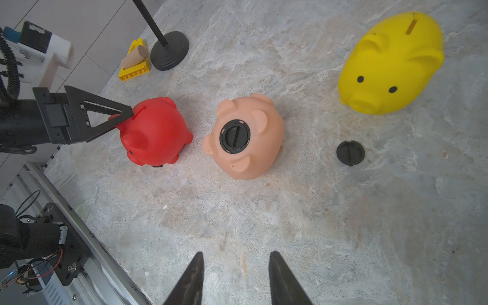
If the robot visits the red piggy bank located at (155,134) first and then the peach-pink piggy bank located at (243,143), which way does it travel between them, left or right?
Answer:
Right
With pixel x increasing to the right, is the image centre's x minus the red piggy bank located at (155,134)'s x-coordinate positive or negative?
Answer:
Positive
